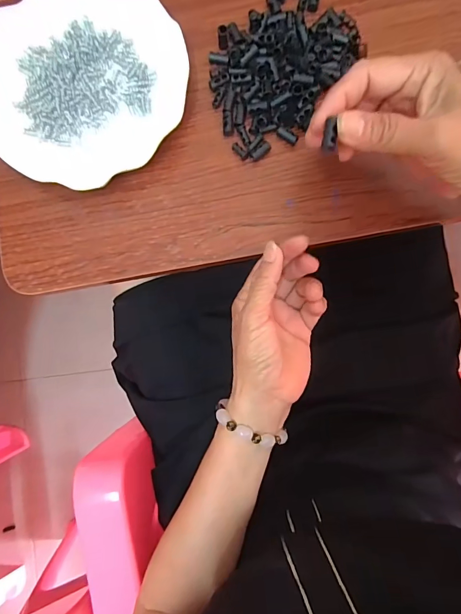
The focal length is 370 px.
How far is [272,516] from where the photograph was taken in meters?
0.312

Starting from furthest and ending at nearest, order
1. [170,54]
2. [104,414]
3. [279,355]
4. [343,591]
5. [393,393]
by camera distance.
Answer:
[104,414], [393,393], [170,54], [279,355], [343,591]

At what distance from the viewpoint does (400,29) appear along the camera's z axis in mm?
347

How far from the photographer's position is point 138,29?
0.329m

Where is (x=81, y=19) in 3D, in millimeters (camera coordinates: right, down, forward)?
(-132, -253, 330)

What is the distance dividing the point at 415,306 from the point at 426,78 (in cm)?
23.8

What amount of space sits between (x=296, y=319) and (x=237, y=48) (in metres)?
0.242

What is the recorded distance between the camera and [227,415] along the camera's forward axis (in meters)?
0.290

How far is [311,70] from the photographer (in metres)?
0.317

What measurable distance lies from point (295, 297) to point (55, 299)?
2.055 ft

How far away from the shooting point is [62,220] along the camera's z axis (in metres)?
0.330

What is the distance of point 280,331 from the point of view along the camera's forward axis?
0.312m

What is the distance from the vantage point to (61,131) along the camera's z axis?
0.327 m

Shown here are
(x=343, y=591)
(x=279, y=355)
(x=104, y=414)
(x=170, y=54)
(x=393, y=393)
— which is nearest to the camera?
(x=343, y=591)

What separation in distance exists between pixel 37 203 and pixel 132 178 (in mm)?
89

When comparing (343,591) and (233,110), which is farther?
(233,110)

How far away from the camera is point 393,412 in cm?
38.8

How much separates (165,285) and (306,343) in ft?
0.541

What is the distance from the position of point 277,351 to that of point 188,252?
12.0 centimetres

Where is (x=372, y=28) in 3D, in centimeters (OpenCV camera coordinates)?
(13.0, -25.5, 34.6)

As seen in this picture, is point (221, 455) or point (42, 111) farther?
point (42, 111)

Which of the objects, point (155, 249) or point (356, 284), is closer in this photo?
point (155, 249)

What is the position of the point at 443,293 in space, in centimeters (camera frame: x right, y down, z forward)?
(24.1, -1.5, 42.1)
